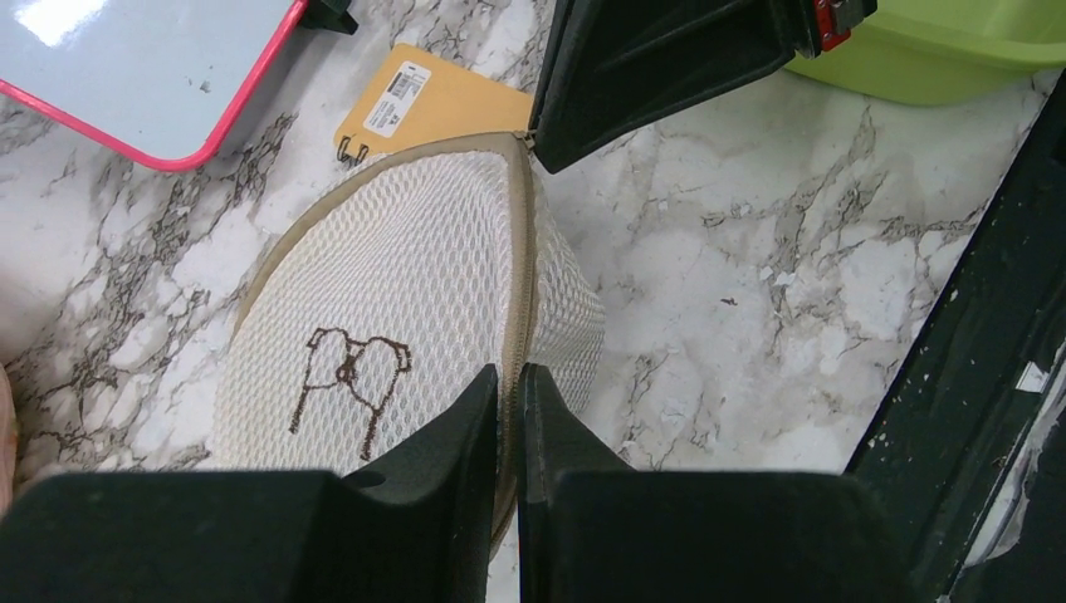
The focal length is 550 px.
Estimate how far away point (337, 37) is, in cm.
34.7
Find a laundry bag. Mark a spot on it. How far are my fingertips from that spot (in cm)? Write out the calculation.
Where the fingertips would meet: at (510, 376), depth ~ 14.9 cm
Laundry bag: at (420, 285), depth ~ 17.2 cm
Ahead = object depth - fingertip depth = 17.2 - 14.9 = 2.3 cm
Right of the fingertips ~ -3.0 cm
Down from the fingertips ~ -2.6 cm
Total distance = sqrt(ahead**2 + right**2 + down**2) = sqrt(2.3**2 + (-3.0)**2 + (-2.6)**2) = 4.6 cm
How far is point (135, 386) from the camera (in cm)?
31.1
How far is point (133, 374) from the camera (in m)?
0.31
